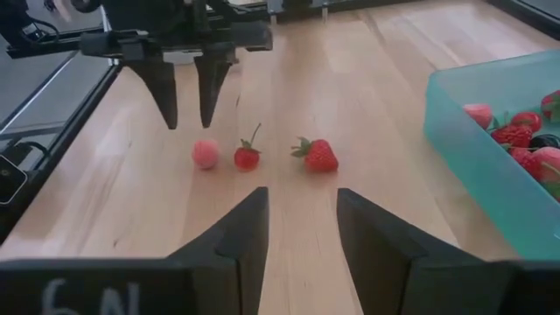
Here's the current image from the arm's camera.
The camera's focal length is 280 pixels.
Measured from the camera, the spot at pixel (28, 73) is 2634 millimetres away.
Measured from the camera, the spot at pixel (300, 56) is 482 millimetres away.
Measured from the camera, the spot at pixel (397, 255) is 62 millimetres away.
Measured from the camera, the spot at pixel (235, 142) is 348 millimetres away.
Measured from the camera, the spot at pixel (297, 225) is 257 millimetres away.
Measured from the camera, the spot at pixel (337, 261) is 229 millimetres away.
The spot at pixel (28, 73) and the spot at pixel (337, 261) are 3508 millimetres apart.
